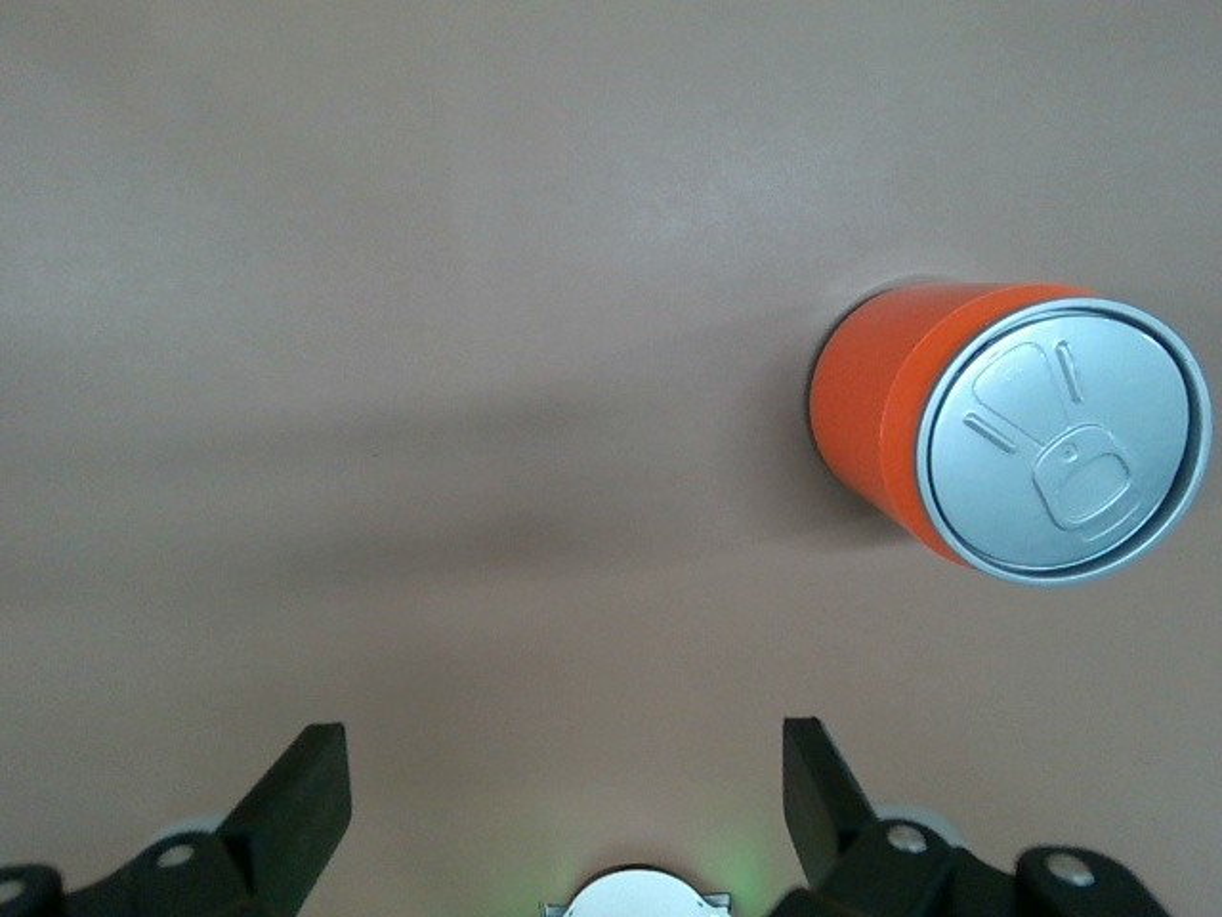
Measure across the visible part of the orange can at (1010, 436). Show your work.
Physical size ≈ 16.7 cm
Edge pixels: (1010, 285), (1010, 577)
Size in pixels = 577 − 285 = 292 px
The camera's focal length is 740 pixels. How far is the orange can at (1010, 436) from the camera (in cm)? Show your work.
Depth = focal length × physical size ÷ size in pixels = 740 × 16.7 ÷ 292 = 42.3 cm
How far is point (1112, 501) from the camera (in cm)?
41.3
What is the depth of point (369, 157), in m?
0.562
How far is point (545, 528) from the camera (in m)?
0.632
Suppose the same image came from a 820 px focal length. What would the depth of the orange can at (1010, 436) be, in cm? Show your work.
Depth = focal length × physical size ÷ size in pixels = 820 × 16.7 ÷ 292 = 46.9 cm
